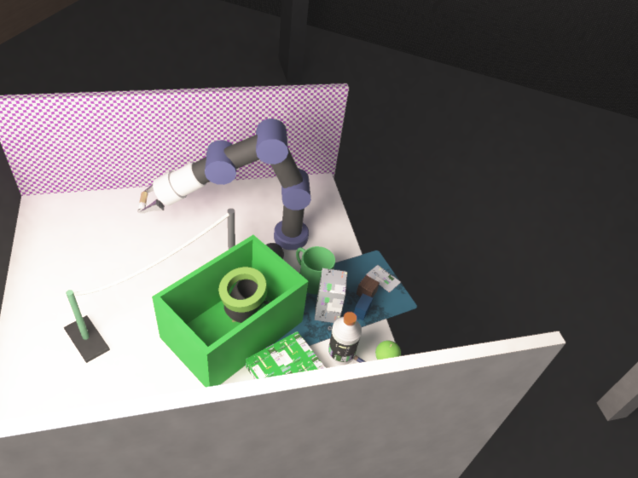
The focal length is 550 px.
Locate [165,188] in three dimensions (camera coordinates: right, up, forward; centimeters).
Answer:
(-39.7, 13.0, 141.8)

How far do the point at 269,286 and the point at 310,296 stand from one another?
0.122 meters

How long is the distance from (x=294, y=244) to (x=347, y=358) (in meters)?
0.392

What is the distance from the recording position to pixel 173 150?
1.647 m

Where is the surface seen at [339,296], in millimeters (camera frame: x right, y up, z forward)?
(52, -142, 1361)

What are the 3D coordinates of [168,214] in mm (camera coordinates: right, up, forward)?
(-452, 74, 1653)

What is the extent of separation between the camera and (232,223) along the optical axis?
4.670ft

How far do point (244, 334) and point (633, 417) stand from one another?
1.809m

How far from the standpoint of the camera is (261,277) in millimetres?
1347

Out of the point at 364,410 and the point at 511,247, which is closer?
the point at 364,410

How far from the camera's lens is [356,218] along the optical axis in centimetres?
282.4

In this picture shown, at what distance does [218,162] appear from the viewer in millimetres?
1353

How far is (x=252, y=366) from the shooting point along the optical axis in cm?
128.9

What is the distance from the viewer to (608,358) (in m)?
2.395

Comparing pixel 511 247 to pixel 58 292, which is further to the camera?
pixel 511 247

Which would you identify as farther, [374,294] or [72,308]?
[374,294]

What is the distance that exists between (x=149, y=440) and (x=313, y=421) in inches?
8.72

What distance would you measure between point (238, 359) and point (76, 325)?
16.32 inches

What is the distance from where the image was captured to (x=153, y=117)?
1.548 meters

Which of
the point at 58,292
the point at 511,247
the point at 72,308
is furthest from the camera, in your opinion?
the point at 511,247

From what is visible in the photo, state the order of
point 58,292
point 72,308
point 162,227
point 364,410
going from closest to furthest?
point 364,410 < point 72,308 < point 58,292 < point 162,227

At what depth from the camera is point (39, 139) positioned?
4.977ft

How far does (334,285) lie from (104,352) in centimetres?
57.5
